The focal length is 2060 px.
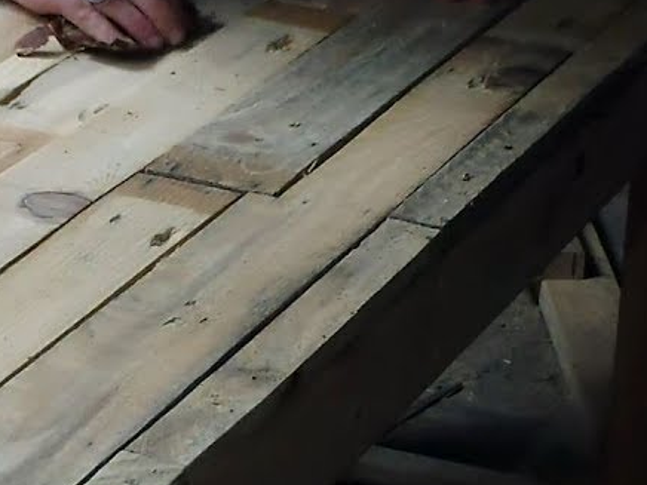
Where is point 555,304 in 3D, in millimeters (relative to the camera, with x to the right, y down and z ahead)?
(316, 85, 2864)

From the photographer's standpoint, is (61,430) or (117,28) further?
(117,28)

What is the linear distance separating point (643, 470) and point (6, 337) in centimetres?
137

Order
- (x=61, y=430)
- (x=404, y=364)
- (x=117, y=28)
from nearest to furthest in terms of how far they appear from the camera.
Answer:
(x=61, y=430) → (x=404, y=364) → (x=117, y=28)

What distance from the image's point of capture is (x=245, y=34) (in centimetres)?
162

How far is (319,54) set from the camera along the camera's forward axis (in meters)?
1.59

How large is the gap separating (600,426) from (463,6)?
1167 mm

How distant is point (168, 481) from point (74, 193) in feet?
1.21

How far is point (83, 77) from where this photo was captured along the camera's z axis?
5.05ft

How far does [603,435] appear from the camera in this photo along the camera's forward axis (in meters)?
2.43

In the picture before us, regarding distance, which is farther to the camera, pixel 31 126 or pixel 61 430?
pixel 31 126

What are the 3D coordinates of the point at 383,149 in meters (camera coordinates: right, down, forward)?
(0.04, -0.06, 1.42)

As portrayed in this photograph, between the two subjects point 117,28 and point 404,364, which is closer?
point 404,364

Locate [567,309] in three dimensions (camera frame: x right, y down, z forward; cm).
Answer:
(33, 9, 286)

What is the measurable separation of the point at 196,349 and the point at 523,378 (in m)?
1.86

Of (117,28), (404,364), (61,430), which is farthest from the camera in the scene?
(117,28)

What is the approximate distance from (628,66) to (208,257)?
46 centimetres

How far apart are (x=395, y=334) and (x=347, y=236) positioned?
7 centimetres

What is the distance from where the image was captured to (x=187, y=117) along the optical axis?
1462 millimetres

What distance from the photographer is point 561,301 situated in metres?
2.87

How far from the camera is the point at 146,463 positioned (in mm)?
1034

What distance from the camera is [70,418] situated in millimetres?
1072

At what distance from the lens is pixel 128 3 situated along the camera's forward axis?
159 centimetres
